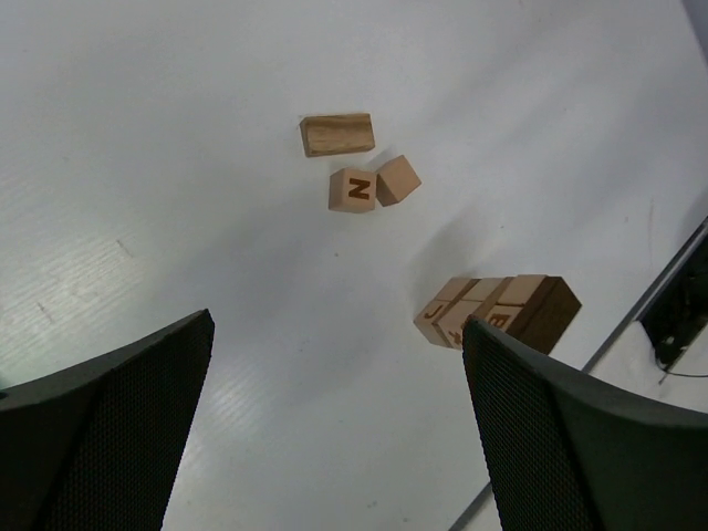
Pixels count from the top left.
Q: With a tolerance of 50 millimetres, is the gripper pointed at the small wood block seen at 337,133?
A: Nope
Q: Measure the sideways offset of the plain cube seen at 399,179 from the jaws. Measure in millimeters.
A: 43 millimetres to the right
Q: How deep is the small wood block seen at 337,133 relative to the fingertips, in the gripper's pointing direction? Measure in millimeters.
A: 231 millimetres
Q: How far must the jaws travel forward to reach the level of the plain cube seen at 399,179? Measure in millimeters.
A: 207 millimetres
